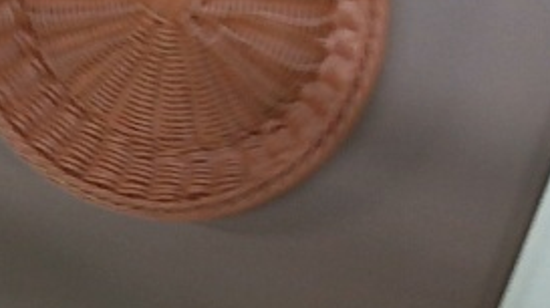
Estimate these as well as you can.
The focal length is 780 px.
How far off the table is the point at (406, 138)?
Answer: 0.0 centimeters
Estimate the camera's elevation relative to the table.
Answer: 54.9 centimeters
